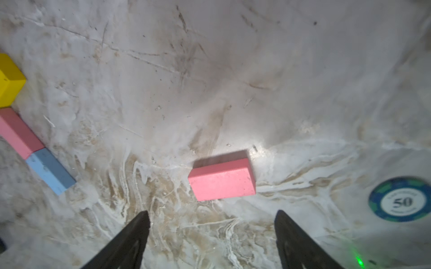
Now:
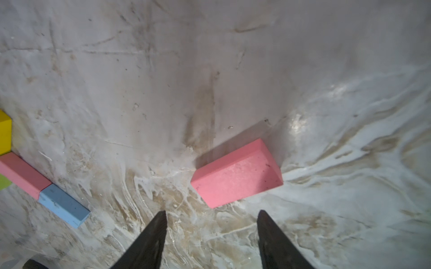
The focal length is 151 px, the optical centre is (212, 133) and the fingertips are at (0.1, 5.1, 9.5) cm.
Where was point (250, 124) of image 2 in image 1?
[243, 147]
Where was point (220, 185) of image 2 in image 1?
[211, 184]
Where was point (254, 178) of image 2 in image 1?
[237, 185]
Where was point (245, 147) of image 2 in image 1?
[235, 161]
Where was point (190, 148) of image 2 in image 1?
[193, 151]
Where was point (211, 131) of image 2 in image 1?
[213, 143]
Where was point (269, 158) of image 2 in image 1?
[251, 173]
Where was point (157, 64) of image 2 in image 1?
[187, 85]
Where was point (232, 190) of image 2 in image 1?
[218, 190]
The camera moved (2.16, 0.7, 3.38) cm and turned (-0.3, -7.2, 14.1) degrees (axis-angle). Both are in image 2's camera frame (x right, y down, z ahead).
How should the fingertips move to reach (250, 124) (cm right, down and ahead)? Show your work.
Same point in image 1: (243, 147)
Lens distortion: small, but non-square pixels can throw off triangulation
Estimated depth ≈ 9.9 cm
Right of the camera = (x - centre x) × depth / focal length = (250 - 212) × 9.9 / 151 = 2.5 cm
Down from the camera = (y - centre y) × depth / focal length = (124 - 133) × 9.9 / 151 = -0.6 cm
From the fingertips = (right, down, depth) - fingertips = (2.5, -0.6, 9.9) - (0.1, 5.1, 9.5) = (2.4, -5.7, 0.4) cm
Between the fingers? no
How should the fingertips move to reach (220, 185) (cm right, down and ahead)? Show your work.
Same point in image 1: (211, 184)
Lens distortion: small
Without the rotation = (211, 184) rotated by (0.3, 7.2, -14.1) degrees = (242, 180)
Disparity in x = 242 - 220 = 22 px
Pixels from centre = 242 - 212 = 30 px
Depth = (focal length × move right - pixels from centre × move ahead) / disparity = (151 × 2.16 - 30 × 3.38) / 22 = (326.16 - 101.4) / 22 = 224.76 / 22 = 10.2 cm
Right of the camera ≈ 0.6 cm
Down from the camera ≈ 3.3 cm
From the fingertips = (right, down, depth) - fingertips = (0.6, 3.3, 10.2) - (0.1, 5.1, 9.5) = (0.5, -1.8, 0.7) cm
Between the fingers? maybe
